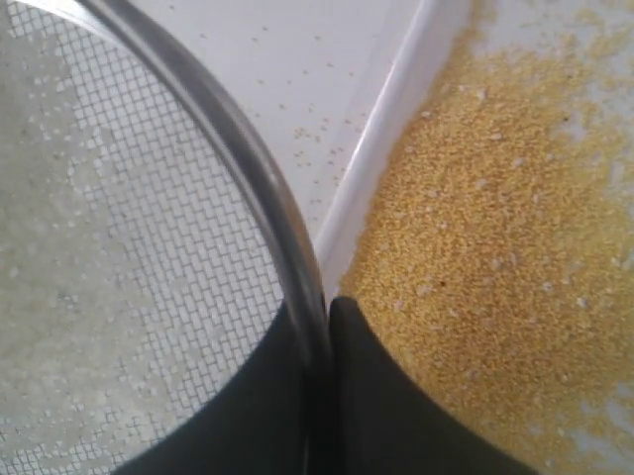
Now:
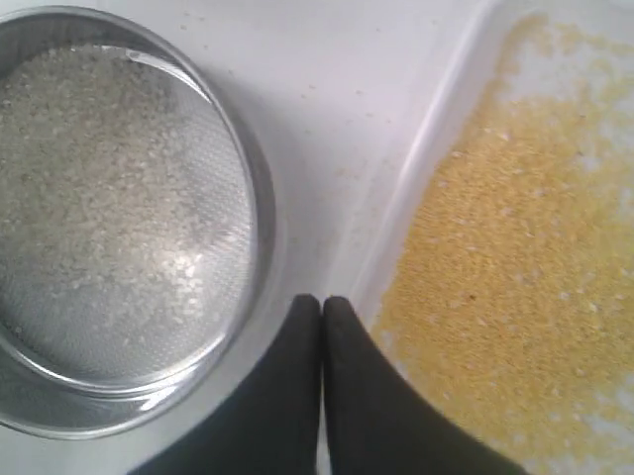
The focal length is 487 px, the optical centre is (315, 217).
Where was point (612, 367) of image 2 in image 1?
[602, 371]
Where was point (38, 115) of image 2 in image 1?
out of view
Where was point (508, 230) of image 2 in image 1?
[484, 206]
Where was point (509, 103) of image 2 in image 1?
[488, 59]
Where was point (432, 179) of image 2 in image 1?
[398, 145]
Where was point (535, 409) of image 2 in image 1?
[512, 420]
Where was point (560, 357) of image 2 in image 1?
[541, 358]
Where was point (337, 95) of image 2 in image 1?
[292, 45]
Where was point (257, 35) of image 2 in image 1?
out of view
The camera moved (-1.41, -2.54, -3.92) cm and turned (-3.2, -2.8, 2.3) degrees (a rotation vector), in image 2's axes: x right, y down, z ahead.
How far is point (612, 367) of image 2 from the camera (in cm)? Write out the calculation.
Match in image 1: (602, 371)
Lens distortion: small
Without the rotation = (602, 371) rotated by (3.2, 2.8, -2.3) degrees = (636, 334)
Shift in y = 334 − 367 = -33 px
Pixels from centre = 334 − 217 = 117 px
Depth = (focal length × move down − pixels from centre × move ahead) / shift = (487 × (-2.54) − 117 × (-3.92)) / (-33) = (-1236.98 − (-458.64)) / (-33) = -778.34 / (-33) = 23.6 cm
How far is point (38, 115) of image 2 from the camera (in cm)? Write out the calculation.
Match in image 1: out of view, so can't triangulate
Depth ≈ 27.1 cm
